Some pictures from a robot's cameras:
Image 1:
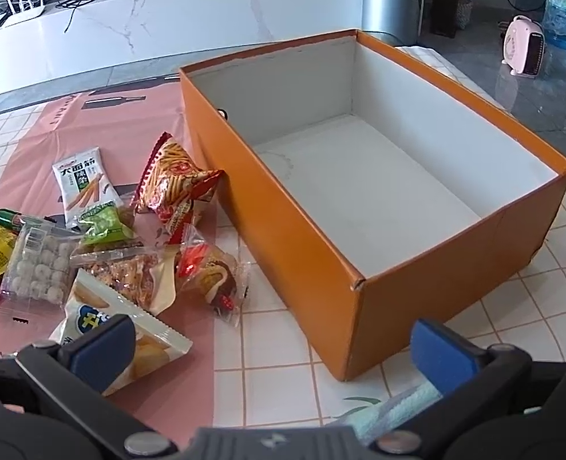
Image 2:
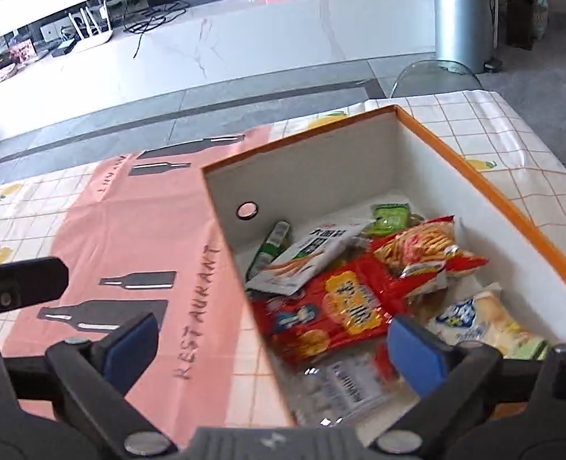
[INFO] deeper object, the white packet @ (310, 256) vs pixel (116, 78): pixel (116, 78)
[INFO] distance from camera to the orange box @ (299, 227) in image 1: 25 centimeters
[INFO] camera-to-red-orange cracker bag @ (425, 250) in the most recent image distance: 33 centimeters
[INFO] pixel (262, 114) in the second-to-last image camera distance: 46 centimeters
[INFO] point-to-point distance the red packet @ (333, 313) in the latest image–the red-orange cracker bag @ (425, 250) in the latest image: 9 centimeters
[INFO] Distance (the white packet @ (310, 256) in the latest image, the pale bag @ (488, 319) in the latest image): 17 centimeters
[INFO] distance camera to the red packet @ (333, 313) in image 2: 35 centimeters
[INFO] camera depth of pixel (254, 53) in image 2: 168 centimeters
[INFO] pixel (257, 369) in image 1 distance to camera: 30 centimeters
